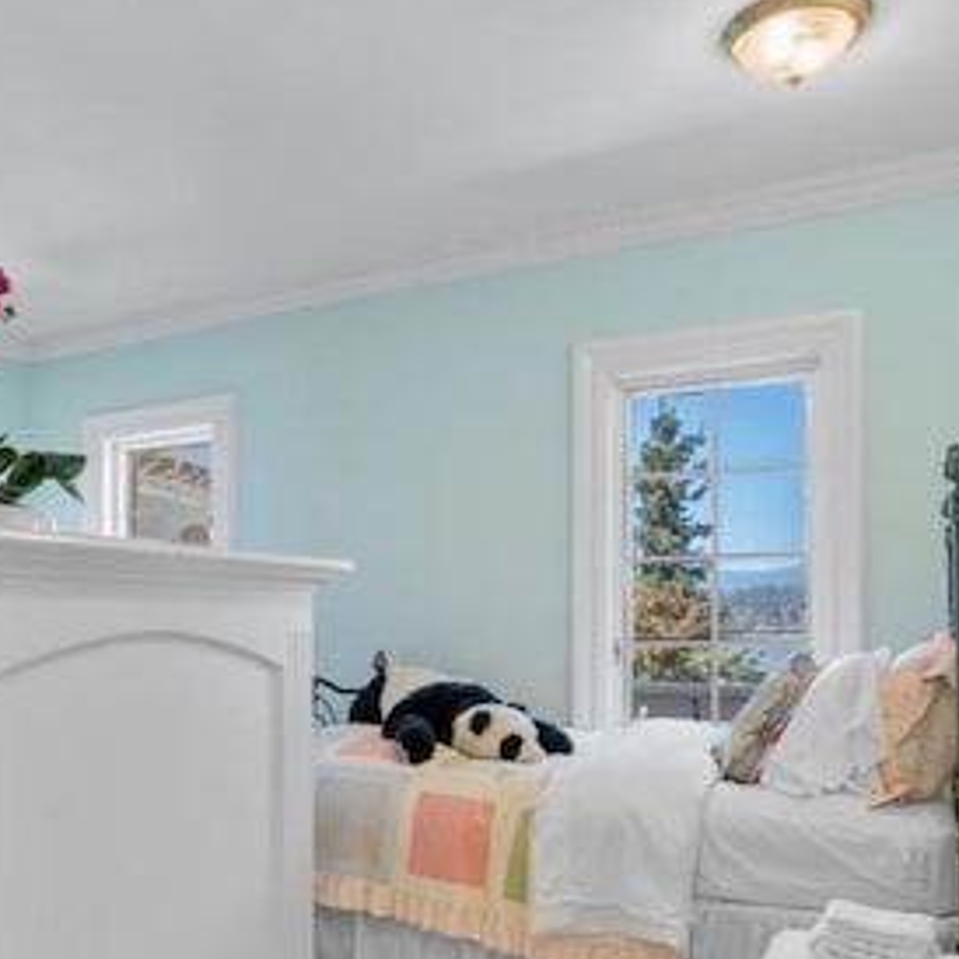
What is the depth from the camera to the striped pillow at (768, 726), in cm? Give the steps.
Edge pixels: (799, 653), (728, 782)
Actual size parallel to the image plane: about 39.5 cm
Size in pixels = sqrt((799 - 728)^2 + (782 - 653)^2) = 147 px
Focal length: about 1020 px
Distance from the camera = focal length * actual size / size in pixels = 1020 * 39.5 / 147 = 274.1 cm
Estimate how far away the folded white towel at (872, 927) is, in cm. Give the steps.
Edge pixels: (815, 923), (941, 948)
Actual size parallel to the image plane: about 21.4 cm
Size in pixels = sqrt((941 - 815)^2 + (948 - 923)^2) = 128 px
Distance from the camera = focal length * actual size / size in pixels = 1020 * 21.4 / 128 = 170.5 cm
